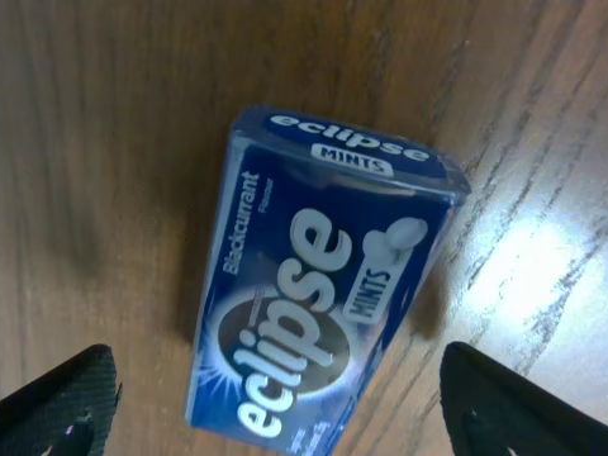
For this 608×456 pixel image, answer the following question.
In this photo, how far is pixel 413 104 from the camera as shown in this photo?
7.9cm

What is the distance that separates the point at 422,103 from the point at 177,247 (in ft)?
0.210

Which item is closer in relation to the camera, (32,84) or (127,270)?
(32,84)

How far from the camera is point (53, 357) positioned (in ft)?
0.413

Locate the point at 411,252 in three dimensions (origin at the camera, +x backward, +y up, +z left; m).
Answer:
(-0.068, -0.004, -0.017)

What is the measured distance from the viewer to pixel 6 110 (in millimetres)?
87

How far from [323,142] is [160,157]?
0.134ft

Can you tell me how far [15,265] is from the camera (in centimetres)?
10.9

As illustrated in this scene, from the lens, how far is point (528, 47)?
0.073 meters

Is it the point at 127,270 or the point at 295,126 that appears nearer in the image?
the point at 295,126

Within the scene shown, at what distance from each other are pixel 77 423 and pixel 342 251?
6.4cm

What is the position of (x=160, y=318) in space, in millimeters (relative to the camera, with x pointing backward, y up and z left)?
(-112, -25, 40)

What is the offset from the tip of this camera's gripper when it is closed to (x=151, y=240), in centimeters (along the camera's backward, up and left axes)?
(-0.5, 3.1, 3.0)

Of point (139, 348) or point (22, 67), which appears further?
point (139, 348)

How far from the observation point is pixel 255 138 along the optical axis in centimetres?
6.3

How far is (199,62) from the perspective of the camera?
7.8cm

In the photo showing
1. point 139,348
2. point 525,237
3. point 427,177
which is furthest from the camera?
point 139,348

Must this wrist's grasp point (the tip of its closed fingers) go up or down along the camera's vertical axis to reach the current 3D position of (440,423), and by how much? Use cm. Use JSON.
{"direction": "down", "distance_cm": 2.2}

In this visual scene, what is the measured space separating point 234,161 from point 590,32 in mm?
62

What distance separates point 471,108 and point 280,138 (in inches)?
1.50

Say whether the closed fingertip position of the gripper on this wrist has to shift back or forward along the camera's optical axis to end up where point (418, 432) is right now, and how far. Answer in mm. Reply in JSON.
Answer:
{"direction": "forward", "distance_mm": 29}

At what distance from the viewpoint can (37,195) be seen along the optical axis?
0.318ft

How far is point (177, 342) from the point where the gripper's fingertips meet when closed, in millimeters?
36

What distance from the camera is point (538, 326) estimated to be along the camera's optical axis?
0.329 ft

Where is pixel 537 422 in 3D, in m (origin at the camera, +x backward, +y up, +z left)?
(-0.063, -0.029, -0.034)

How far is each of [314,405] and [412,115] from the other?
6.3cm

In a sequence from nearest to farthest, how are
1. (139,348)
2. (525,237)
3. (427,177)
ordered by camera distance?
(427,177) → (525,237) → (139,348)
